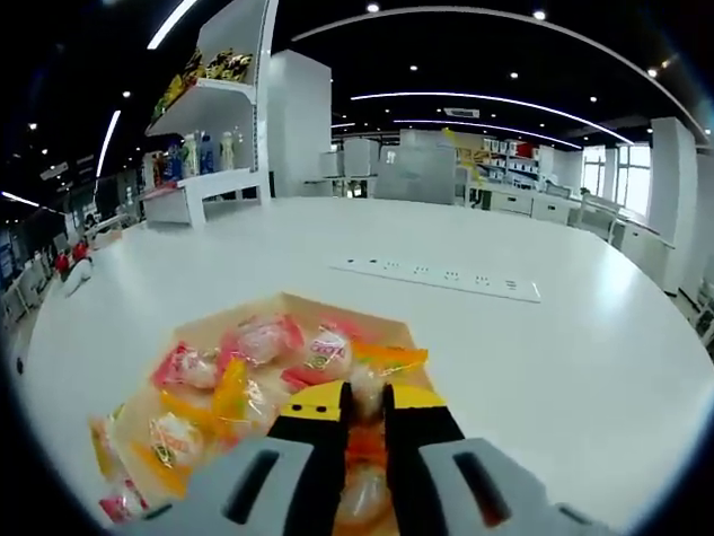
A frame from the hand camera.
deeper object, the point at <521, 194> vs the point at <282, 132> = point at <282, 132>
distance from the point at <212, 367> to the point at <282, 132> (m) = 2.71
the point at <212, 367> distance from viewpoint (m) = 0.13
camera-nearest of the point at <380, 309> and the point at <501, 159> = point at <380, 309>
